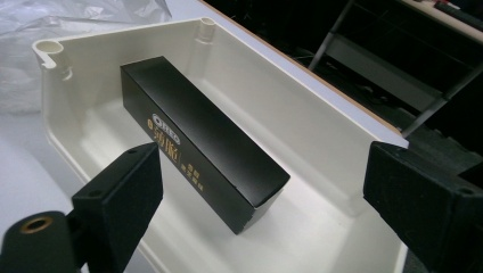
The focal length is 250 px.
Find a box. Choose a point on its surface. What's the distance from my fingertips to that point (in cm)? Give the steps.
Where the fingertips would meet: pixel (260, 150), depth ≈ 11.2 cm
Box: pixel (230, 171), depth ≈ 19.4 cm
Forward = object depth - fingertip depth = 19.4 - 11.2 = 8.2 cm
Right of the fingertips ≈ -1.7 cm
Down from the fingertips ≈ 2.1 cm
Distance = sqrt(forward^2 + right^2 + down^2) = sqrt(8.2^2 + (-1.7)^2 + 2.1^2) = 8.6 cm
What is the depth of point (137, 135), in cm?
25.6
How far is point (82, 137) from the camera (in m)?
0.233
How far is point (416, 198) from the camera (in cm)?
7.1
